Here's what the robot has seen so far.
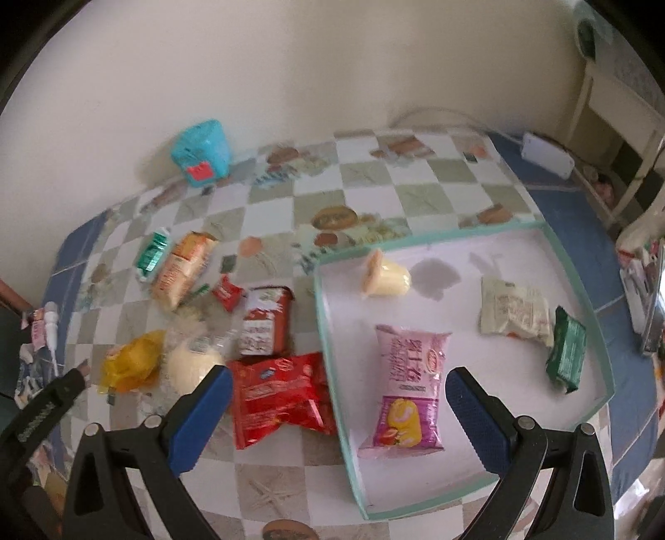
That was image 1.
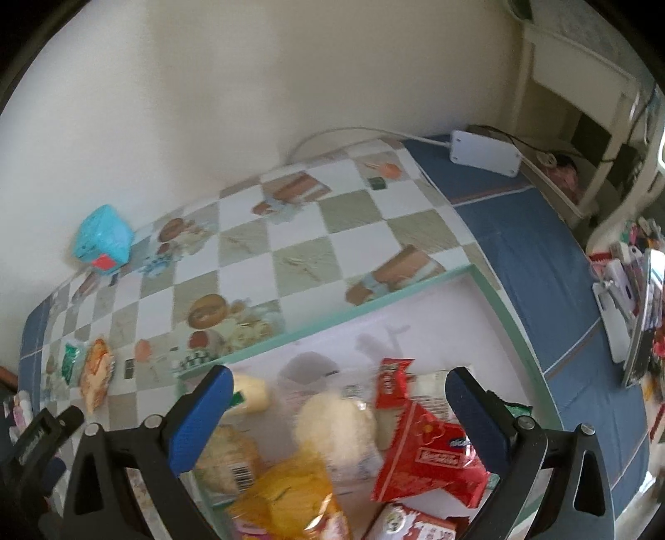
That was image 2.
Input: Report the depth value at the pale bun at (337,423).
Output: 14.6 centimeters
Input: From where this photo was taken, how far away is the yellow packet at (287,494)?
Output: 10.5 centimeters
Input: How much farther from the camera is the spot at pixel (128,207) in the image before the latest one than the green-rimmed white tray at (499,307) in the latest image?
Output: 17.9 centimeters
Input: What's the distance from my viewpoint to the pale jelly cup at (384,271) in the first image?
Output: 20.9 centimeters
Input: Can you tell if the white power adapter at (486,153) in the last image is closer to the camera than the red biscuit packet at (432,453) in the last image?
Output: no
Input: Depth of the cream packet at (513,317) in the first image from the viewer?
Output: 19.6 centimeters
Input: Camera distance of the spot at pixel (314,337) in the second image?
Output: 21.1 centimeters
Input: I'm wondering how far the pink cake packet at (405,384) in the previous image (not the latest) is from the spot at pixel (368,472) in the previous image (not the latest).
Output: 8.6 centimeters
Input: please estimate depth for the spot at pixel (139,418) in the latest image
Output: 19.2 centimeters
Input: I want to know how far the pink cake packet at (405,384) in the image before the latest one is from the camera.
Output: 16.7 centimeters
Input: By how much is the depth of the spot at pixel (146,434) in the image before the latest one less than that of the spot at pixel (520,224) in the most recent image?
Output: 20.7 centimeters
